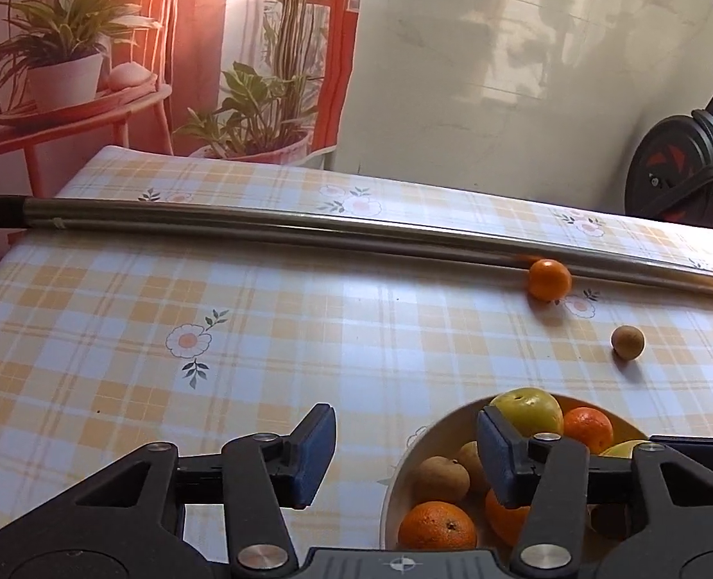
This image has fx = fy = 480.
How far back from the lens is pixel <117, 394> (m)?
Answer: Around 0.271m
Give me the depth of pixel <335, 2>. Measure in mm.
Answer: Around 992mm
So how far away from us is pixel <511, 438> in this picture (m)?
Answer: Around 0.109m
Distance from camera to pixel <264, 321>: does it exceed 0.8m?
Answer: No
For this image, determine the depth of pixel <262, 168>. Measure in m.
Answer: Around 0.528m
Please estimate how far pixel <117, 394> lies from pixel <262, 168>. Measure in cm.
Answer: Around 33.0cm
